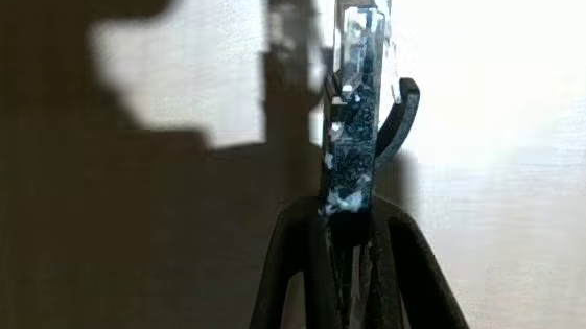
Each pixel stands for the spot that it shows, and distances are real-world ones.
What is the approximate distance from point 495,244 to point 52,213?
0.348 feet

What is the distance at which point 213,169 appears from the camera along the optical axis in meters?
0.158

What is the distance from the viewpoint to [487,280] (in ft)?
0.544

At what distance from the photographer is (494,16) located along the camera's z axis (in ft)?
0.475

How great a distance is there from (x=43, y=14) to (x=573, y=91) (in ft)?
0.377

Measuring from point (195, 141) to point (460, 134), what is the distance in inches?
2.33

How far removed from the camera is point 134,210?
0.530 feet

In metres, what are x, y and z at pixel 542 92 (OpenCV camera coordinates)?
(0.054, -0.015, 0.150)

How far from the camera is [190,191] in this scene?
16.0cm

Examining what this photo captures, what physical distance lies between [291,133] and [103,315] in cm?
6.8

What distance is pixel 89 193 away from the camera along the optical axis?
160 mm

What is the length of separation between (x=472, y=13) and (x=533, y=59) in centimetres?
1.7

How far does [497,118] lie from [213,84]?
0.063 m

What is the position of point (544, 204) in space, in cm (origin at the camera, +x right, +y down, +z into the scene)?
(5.8, 0.9, 15.8)

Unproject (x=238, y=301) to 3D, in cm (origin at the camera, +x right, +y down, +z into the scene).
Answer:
(-1.4, 3.5, 16.9)

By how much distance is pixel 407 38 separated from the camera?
14.6cm

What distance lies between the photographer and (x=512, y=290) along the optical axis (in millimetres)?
167

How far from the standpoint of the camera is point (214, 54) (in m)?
0.150
